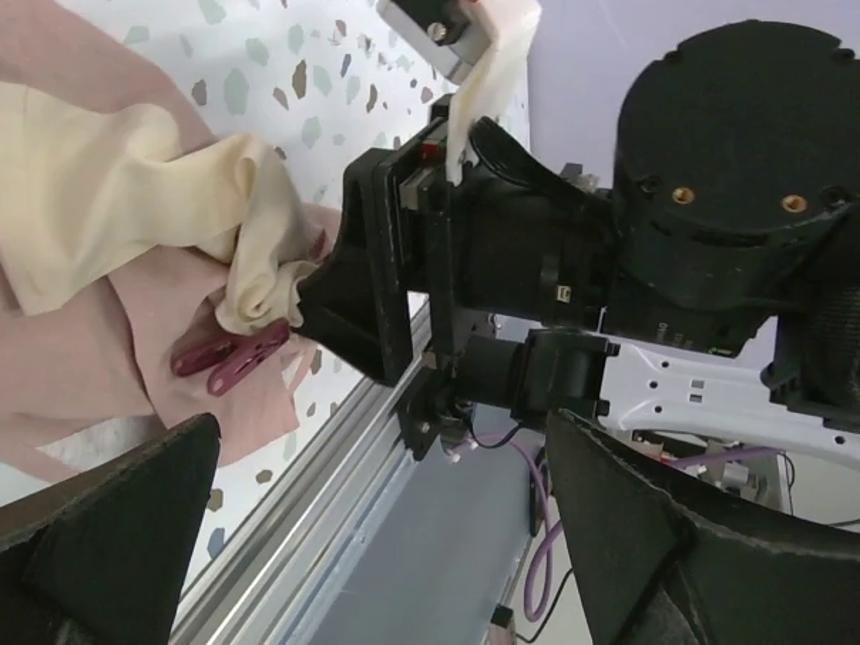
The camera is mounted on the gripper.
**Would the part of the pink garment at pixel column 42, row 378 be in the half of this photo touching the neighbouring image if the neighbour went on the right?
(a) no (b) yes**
(a)

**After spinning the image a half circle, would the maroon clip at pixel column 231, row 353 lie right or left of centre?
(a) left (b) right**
(b)

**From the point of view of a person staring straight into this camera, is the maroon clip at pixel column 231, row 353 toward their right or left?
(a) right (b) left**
(a)

